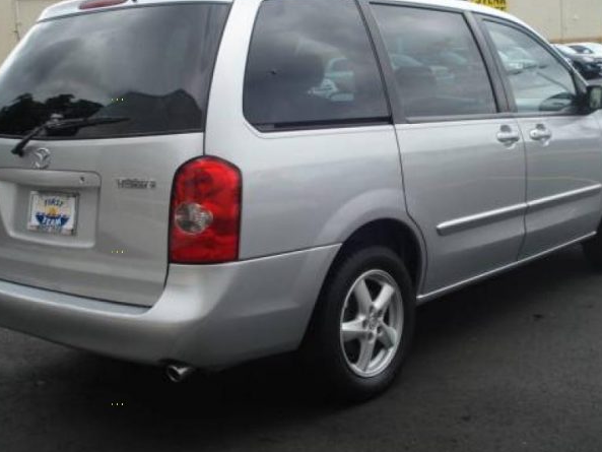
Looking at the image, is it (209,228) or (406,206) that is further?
(406,206)

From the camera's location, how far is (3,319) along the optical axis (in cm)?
392

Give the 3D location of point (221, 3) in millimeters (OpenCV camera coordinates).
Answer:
(-324, -911, 3599)

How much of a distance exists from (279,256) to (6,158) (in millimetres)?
1321

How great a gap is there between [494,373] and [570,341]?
0.66 m

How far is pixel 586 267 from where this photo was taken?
20.8ft

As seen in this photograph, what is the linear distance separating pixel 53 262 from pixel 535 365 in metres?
2.40

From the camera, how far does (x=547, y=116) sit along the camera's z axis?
5.23 meters

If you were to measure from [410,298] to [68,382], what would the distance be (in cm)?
175

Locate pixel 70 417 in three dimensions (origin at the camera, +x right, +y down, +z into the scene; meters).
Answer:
(-1.03, 0.86, 4.01)

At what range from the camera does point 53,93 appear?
3820 millimetres

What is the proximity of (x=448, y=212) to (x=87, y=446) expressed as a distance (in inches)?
79.1

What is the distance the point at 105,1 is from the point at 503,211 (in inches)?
92.1

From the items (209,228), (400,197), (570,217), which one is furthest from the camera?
(570,217)

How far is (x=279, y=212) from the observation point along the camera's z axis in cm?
351

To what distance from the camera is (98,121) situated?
360 cm

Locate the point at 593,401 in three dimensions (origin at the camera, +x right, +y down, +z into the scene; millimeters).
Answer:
(1317, 790, 3981)

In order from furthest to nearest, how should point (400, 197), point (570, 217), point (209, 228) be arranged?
point (570, 217) → point (400, 197) → point (209, 228)

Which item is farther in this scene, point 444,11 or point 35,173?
point 444,11

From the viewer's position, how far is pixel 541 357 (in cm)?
458

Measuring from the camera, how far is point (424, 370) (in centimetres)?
446

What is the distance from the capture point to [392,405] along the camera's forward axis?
402 centimetres
